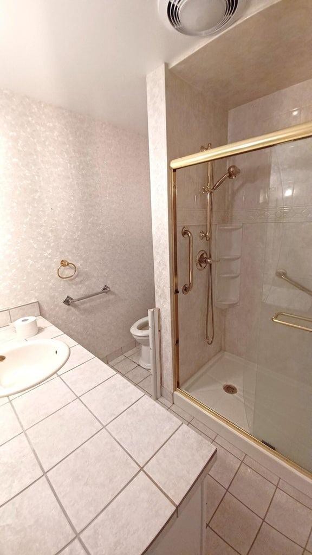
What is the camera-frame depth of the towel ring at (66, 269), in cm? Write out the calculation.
Edges: (65, 259), (65, 279)
Real size across the view ≈ 15.6 cm
Size in the image = 279 - 259 = 20 px
Focal length ≈ 220 px
Depth = focal length · real size / size in the image = 220 · 15.6 / 20 = 171.6 cm
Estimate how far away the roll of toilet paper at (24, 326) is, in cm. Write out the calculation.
Edges: (14, 330), (37, 324)
Real size across the view ≈ 13.4 cm
Size in the image = √((37 - 14)² + (330 - 324)²) = 24 px
Depth = focal length · real size / size in the image = 220 · 13.4 / 24 = 122.8 cm
